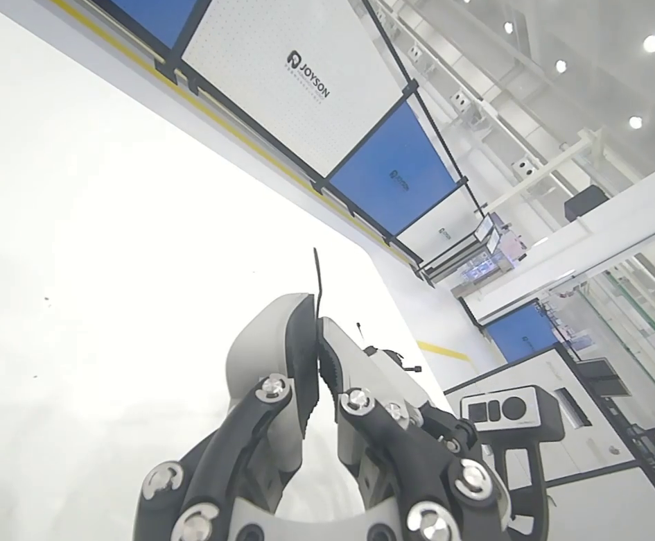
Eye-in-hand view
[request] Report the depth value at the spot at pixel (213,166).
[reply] It's about 44.5 centimeters away.
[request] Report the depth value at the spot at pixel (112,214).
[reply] It's about 25.9 centimeters away.
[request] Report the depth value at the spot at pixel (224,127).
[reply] It's about 232.6 centimeters away.
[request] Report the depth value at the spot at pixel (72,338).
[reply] It's about 17.5 centimeters away.
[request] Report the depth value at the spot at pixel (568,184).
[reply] It's about 493.2 centimeters away.
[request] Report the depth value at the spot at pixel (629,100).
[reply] It's about 416.9 centimeters away.
